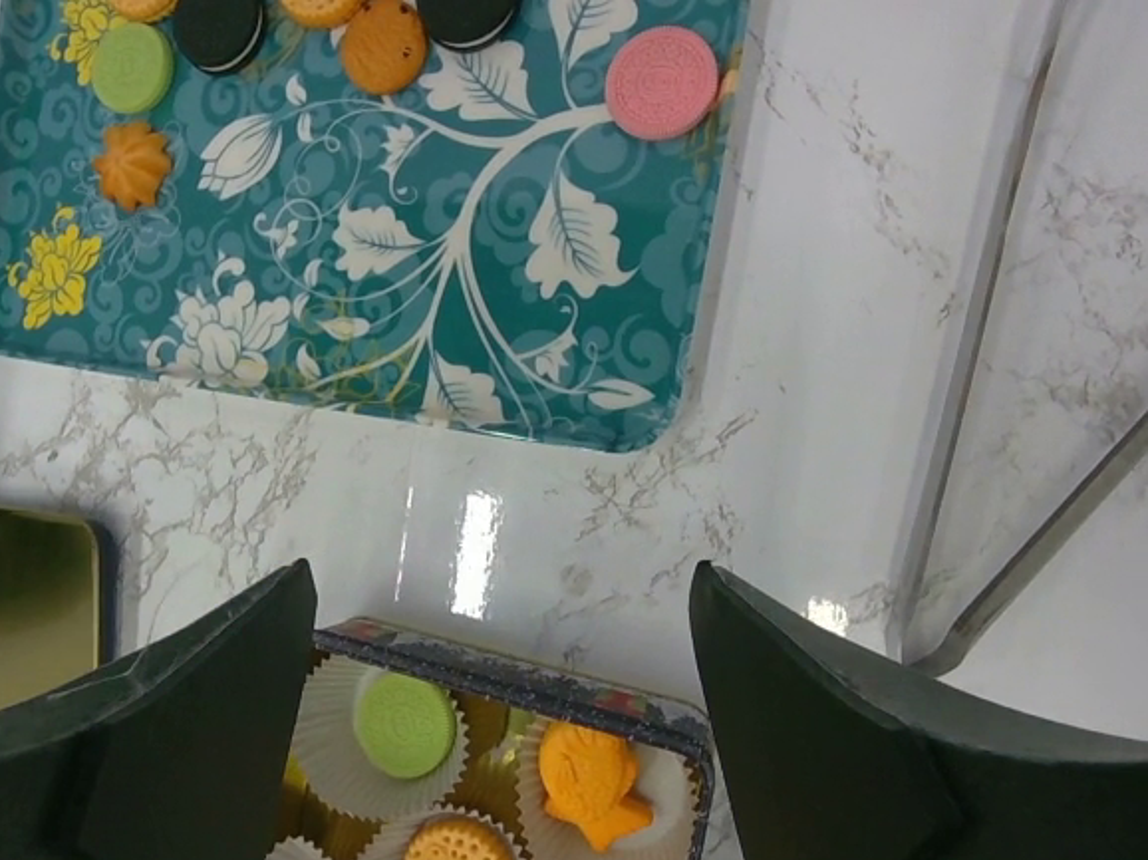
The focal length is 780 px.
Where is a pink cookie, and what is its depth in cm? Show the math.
Position in the image: (664, 78)
Edge pixels: (614, 59), (710, 107)
Apparent span = √((710 - 614)² + (107 - 59)²) = 107 px
True span ≈ 4.5 cm
Distance from the camera = focal length · true span / apparent span = 780 · 4.5 / 107 = 32.8 cm
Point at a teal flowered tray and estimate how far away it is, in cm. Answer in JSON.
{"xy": [457, 253], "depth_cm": 33.6}
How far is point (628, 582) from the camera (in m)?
0.316
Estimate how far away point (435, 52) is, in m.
0.340
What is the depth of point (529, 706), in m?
0.275
